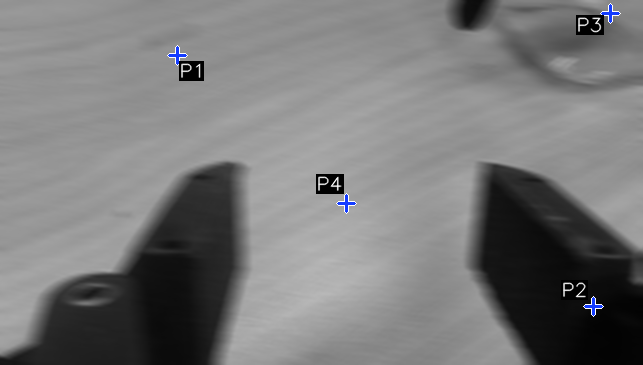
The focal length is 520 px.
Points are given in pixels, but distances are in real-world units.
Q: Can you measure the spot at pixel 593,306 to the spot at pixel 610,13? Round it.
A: roughly 16 centimeters
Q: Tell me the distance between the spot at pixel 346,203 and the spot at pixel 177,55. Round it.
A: roughly 10 centimeters
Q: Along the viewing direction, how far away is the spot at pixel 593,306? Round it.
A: roughly 7 centimeters
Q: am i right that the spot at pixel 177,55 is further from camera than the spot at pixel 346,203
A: yes
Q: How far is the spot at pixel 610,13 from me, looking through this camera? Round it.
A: roughly 19 centimeters
